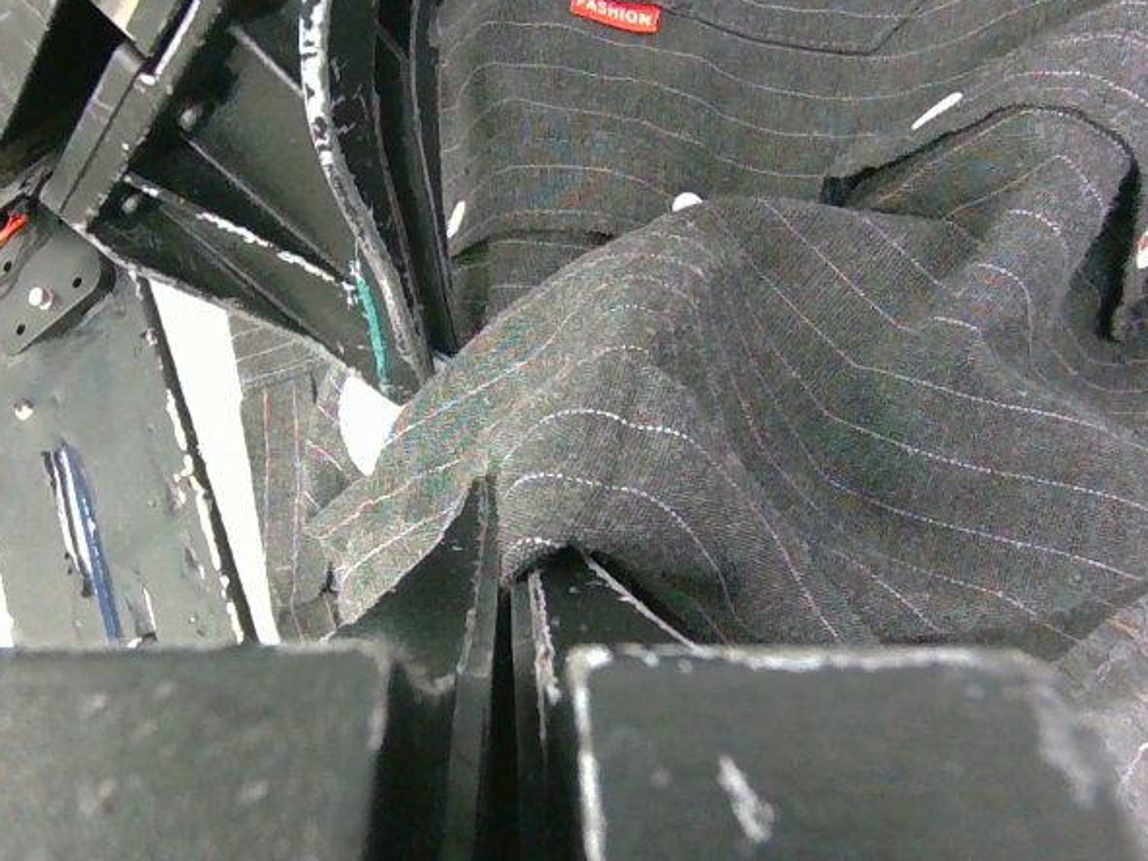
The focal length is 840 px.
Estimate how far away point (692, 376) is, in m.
0.14
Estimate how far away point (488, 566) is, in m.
0.10
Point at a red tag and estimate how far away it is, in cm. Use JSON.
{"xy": [632, 16], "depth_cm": 22.6}
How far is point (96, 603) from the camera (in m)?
0.34
